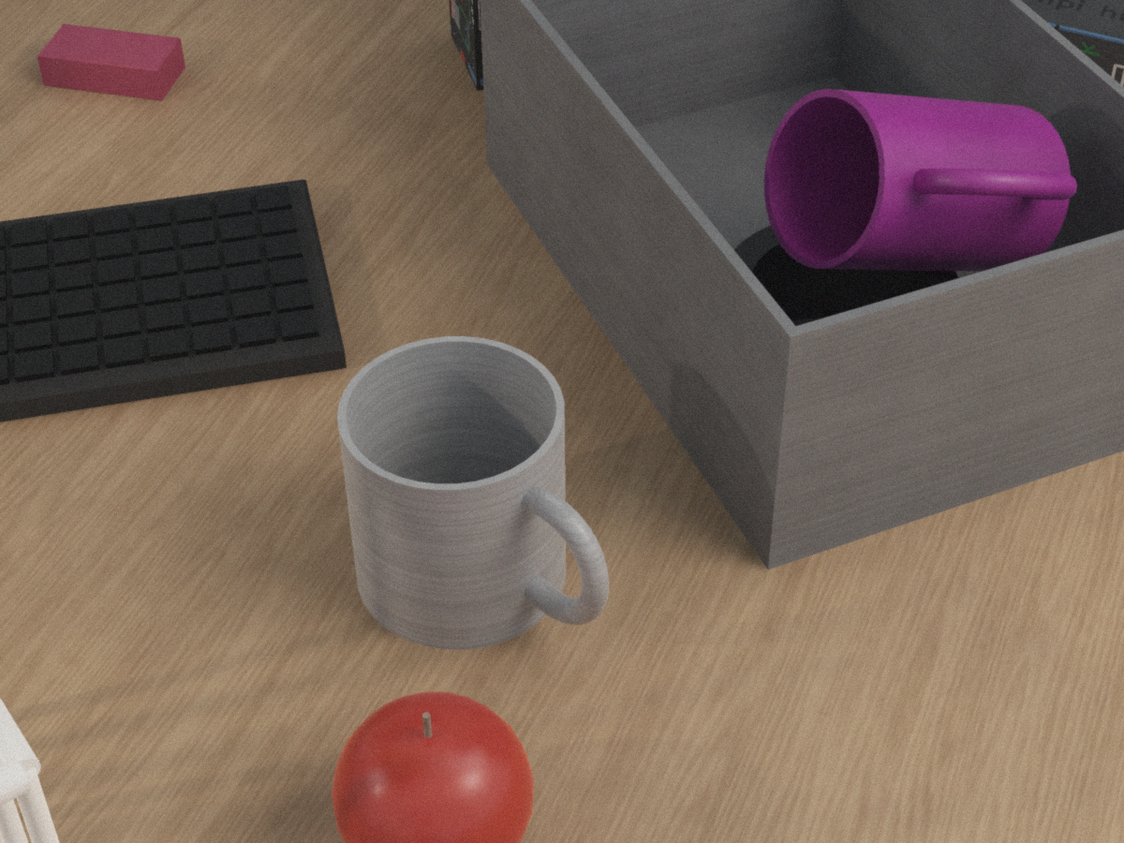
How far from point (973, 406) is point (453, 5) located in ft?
1.356

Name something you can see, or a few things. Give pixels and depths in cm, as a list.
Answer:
- mug [471,532]: 67.4 cm

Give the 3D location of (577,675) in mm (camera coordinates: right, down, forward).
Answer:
(6, 95, 707)

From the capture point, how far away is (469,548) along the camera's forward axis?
679 mm

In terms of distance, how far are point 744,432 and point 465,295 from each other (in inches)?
7.63

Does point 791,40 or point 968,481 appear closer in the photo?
point 968,481

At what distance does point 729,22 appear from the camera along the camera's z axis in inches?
37.27

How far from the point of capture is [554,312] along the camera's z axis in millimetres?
862

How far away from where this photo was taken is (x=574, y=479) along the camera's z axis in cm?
78.3

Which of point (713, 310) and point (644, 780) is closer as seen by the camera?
point (644, 780)

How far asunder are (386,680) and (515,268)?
0.250m

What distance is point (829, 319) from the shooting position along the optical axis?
26.38 inches

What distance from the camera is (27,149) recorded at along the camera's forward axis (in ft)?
3.150

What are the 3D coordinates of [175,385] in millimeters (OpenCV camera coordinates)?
(-167, -16, 817)

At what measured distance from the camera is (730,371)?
0.724 m

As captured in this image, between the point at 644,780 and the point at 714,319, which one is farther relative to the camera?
the point at 714,319

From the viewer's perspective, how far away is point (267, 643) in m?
0.719

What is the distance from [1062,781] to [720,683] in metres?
0.126
